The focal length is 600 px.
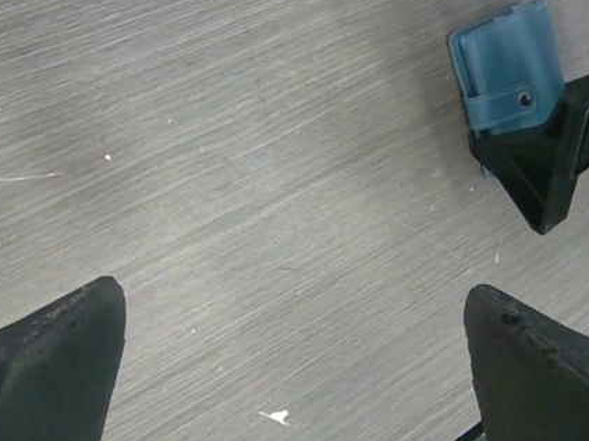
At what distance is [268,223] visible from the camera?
0.35 m

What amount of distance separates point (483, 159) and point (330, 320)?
0.14 meters

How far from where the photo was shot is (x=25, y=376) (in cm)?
9.5

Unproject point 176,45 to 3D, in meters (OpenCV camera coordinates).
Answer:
(-0.061, -0.091, 0.311)

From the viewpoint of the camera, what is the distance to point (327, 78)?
0.35 meters

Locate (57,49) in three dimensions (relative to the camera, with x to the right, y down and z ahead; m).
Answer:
(-0.113, -0.082, 0.287)

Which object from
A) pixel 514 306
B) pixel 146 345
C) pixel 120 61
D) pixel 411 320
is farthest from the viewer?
pixel 411 320

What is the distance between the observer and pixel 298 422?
380 mm

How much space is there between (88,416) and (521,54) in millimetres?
353

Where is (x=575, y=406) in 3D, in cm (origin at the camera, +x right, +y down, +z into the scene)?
(4.1, 2.7, 8.7)

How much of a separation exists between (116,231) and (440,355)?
241 millimetres

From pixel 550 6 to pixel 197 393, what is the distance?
0.35 metres

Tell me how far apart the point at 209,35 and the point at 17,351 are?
0.25 m

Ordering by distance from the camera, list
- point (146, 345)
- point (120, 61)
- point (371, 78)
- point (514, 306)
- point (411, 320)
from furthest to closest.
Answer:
point (411, 320) → point (371, 78) → point (146, 345) → point (120, 61) → point (514, 306)

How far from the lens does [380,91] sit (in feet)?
1.21

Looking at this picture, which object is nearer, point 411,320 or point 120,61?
point 120,61

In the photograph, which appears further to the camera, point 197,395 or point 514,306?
point 197,395

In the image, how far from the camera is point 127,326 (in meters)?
0.32

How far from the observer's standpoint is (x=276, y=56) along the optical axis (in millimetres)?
336

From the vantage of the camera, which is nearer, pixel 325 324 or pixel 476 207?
pixel 325 324

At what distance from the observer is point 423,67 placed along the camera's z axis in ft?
1.24

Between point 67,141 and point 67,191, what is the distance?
25 millimetres

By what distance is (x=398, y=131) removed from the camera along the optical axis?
0.38m
